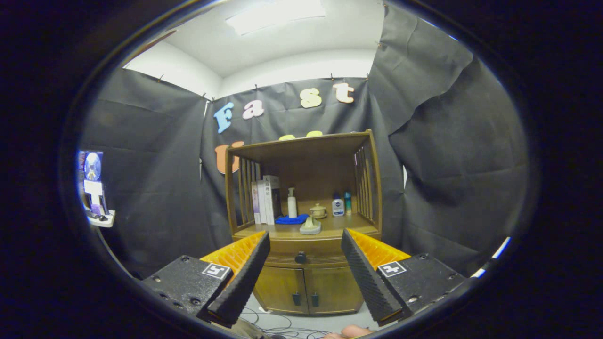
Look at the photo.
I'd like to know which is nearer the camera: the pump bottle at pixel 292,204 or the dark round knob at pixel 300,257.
The dark round knob.
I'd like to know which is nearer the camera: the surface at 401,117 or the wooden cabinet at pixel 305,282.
The wooden cabinet at pixel 305,282.
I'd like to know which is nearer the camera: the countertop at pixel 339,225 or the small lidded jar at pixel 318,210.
The countertop.
